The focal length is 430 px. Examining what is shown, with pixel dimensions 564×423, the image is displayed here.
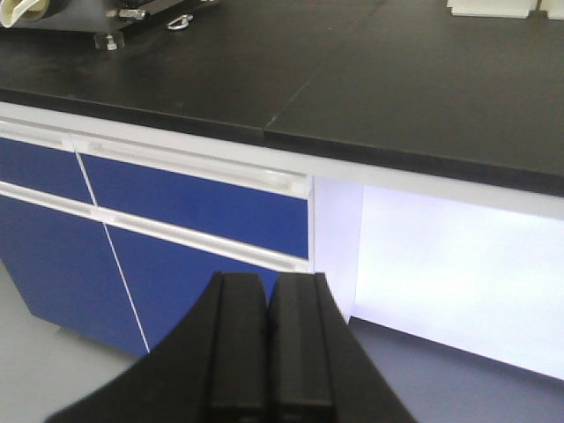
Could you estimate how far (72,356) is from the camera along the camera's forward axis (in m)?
1.274

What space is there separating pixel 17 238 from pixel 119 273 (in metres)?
0.290

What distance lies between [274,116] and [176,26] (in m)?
0.459

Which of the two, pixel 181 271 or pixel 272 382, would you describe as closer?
pixel 272 382

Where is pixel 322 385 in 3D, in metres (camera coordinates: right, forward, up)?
(0.009, 0.078, -0.034)

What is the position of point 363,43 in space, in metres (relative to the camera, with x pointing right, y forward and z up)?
(0.155, 0.742, 0.253)

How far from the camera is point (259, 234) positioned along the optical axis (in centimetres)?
66.0

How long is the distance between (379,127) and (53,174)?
61.2cm

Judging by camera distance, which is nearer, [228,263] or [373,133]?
[373,133]

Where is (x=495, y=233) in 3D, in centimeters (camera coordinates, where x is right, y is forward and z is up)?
(49.6, 97.3, -9.3)

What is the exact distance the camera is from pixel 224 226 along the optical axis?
0.687 metres

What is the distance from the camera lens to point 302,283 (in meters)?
0.112

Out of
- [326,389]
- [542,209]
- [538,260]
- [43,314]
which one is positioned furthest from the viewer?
[43,314]

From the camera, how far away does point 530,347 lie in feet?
3.594

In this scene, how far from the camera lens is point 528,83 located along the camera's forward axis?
57.0cm

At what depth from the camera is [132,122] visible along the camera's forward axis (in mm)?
619

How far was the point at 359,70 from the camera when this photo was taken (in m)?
0.648

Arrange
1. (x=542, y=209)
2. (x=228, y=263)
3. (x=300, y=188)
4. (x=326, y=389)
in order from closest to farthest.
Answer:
(x=326, y=389), (x=542, y=209), (x=300, y=188), (x=228, y=263)

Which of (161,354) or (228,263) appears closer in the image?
(161,354)

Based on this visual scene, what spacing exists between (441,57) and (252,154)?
336 mm

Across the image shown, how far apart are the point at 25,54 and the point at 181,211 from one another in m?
0.468

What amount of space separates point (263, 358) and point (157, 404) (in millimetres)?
24

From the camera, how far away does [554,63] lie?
0.613 metres
